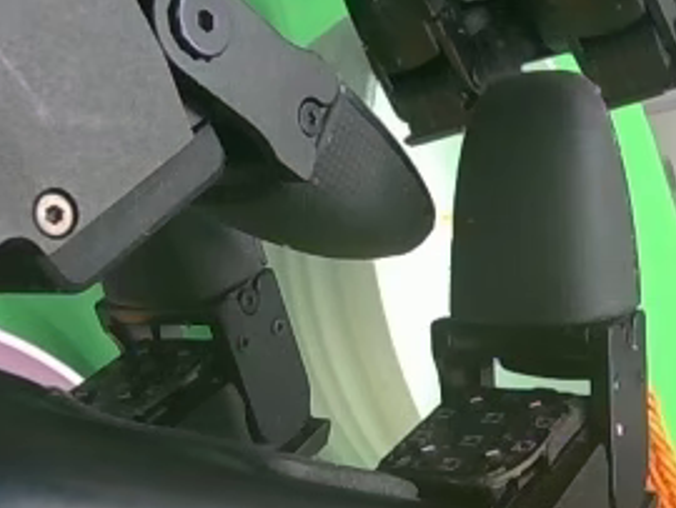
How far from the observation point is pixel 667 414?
739 mm

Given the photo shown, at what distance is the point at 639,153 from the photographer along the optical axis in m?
0.795

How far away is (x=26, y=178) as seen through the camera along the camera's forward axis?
0.330 ft

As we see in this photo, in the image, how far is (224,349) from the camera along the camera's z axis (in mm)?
171

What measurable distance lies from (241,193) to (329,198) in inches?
0.50

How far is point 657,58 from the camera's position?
10.87 inches

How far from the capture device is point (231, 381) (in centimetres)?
17.3

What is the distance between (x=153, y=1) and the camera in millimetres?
114

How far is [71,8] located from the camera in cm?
10.5

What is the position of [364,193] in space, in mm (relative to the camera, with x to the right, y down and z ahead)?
(4, -9, 150)

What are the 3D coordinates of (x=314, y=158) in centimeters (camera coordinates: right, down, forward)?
(-0.3, -1.3, 13.8)

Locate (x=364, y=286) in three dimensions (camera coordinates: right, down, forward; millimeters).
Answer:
(11, 13, 377)

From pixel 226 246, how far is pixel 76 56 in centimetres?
6.7

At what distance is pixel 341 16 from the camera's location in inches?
17.79

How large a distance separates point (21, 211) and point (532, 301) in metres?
0.080
